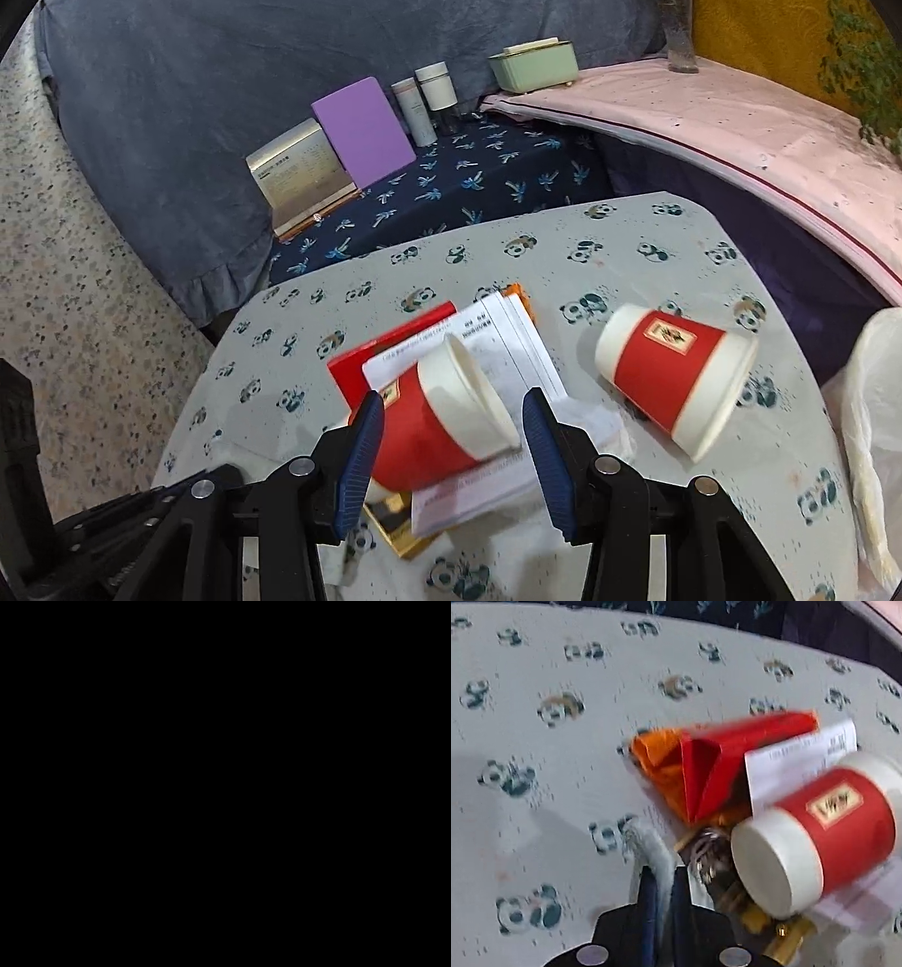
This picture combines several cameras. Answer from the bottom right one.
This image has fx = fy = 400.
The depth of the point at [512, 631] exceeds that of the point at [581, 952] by 0.254 m.
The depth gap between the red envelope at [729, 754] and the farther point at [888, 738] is 0.164 m.
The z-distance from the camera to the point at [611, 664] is 0.331 m.
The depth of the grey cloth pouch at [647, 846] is 0.115 m.
